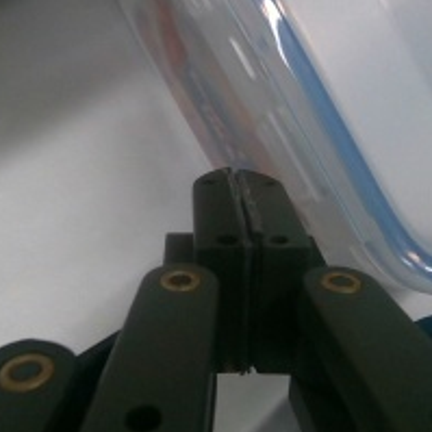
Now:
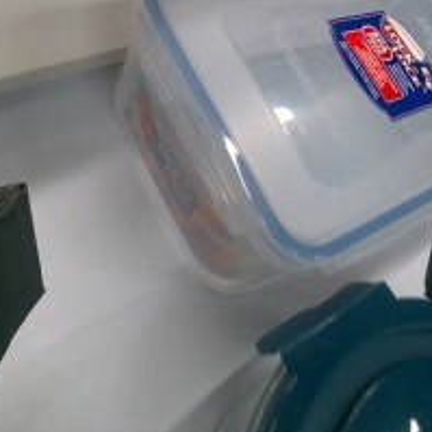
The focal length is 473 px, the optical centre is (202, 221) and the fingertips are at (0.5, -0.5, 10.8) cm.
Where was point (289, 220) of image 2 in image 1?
[416, 216]
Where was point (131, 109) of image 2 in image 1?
[144, 12]
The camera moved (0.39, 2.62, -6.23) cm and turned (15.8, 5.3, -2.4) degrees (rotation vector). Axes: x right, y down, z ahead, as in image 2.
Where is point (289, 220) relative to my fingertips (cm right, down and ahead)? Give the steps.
In image 1: (416, 216)
Lens distortion: small
Without the rotation = (416, 216) rotated by (-15.8, -5.3, 2.4) degrees = (369, 355)
Parallax in y = 355 - 220 = 135 px
Pixels from centre = 355 - 221 = 134 px
Depth = (focal length · move down - pixels from centre · move ahead) / parallax = (473 · 2.62 - 134 · (-6.23)) / 135 = (1239.26 - (-834.82)) / 135 = 2074.08 / 135 = 15.4 cm
Right of the camera = (x - centre x) · depth / focal length = (289 - 202) · 15.4 / 473 = 2.8 cm
Down from the camera = (y - centre y) · depth / focal length = (220 - 221) · 15.4 / 473 = 0.0 cm
From the fingertips = (right, down, depth) - fingertips = (2.8, 0.0, 15.4) - (0.5, -0.5, 10.8) = (2.3, 0.5, 4.6) cm
Between the fingers? no
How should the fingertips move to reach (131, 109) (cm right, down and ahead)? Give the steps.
In image 1: (144, 12)
Lens distortion: small
Without the rotation = (144, 12) rotated by (-15.8, -5.3, 2.4) degrees = (111, 149)
Parallax in y = 149 - 109 = 40 px
Pixels from centre = 149 - 221 = -72 px
Depth = (focal length · move down - pixels from centre · move ahead) / parallax = (473 · 2.62 - (-72) · (-6.23)) / 40 = (1239.26 - 448.56) / 40 = 790.7 / 40 = 19.8 cm
Right of the camera = (x - centre x) · depth / focal length = (131 - 202) · 19.8 / 473 = -3.0 cm
Down from the camera = (y - centre y) · depth / focal length = (109 - 221) · 19.8 / 473 = -4.7 cm
From the fingertips = (right, down, depth) - fingertips = (-3.0, -4.7, 19.8) - (0.5, -0.5, 10.8) = (-3.5, -4.2, 9.0) cm
Between the fingers? no
